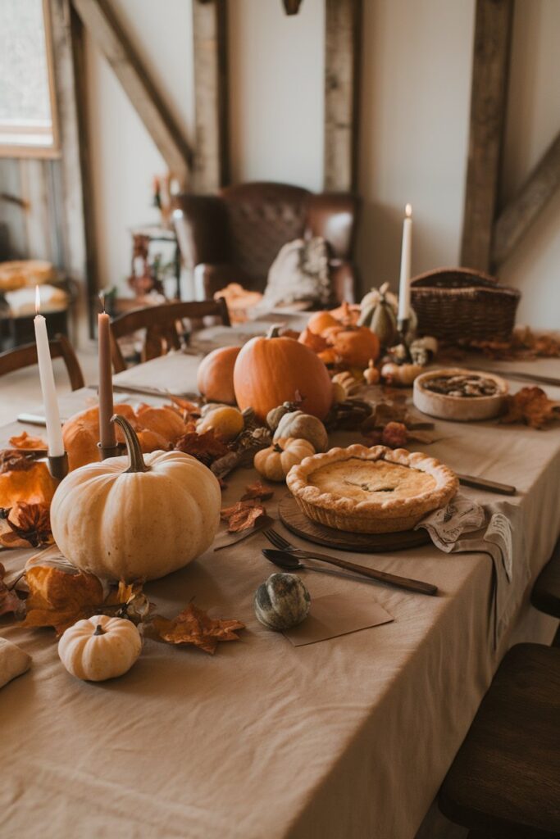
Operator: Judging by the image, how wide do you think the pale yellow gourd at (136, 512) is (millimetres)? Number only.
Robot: 205
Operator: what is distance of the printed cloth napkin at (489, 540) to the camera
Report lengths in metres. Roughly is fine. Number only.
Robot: 1.59
